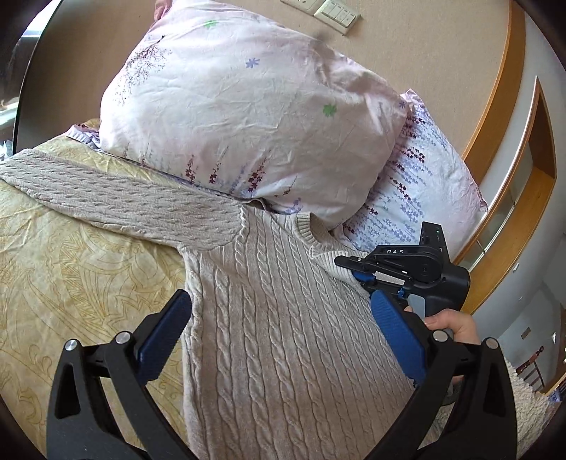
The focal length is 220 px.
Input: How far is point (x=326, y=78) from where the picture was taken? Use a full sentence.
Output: Point (x=326, y=78) has a depth from the camera of 27.8 centimetres.
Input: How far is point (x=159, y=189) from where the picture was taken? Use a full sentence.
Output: Point (x=159, y=189) has a depth from the camera of 26.2 centimetres.
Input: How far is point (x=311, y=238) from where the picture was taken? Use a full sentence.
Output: Point (x=311, y=238) has a depth from the camera of 38.3 centimetres.
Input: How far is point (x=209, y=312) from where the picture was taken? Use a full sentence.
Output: Point (x=209, y=312) has a depth from the camera of 16.3 centimetres.
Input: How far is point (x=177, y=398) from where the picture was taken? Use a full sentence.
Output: Point (x=177, y=398) has a depth from the camera of 9.7 centimetres.
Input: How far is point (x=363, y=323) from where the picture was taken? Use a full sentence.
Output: Point (x=363, y=323) has a depth from the camera of 25.6 centimetres.
